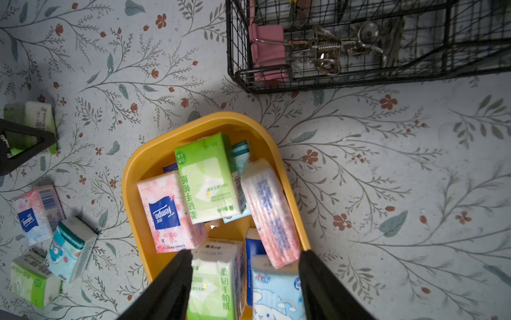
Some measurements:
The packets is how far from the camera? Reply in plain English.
The camera is 6.7 inches from the packets.
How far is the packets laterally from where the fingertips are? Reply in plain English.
Something like 1.6 inches left.
